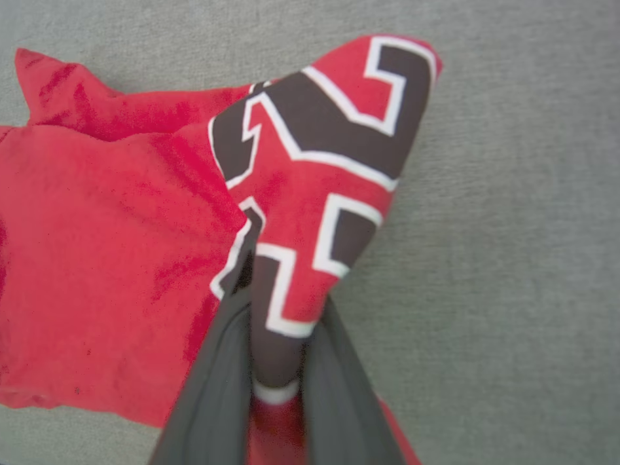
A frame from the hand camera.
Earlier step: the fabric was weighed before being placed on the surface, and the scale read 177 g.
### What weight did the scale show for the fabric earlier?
177 g

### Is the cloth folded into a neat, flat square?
No, it is bunched up and loosely crumpled.

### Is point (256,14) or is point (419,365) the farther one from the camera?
point (256,14)

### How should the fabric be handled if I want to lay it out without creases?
Hold it gently by its edges, spread it flat and smooth out the folds.

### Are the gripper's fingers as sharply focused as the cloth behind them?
No, the fingers at the bottom look blurrier than much of the cloth.

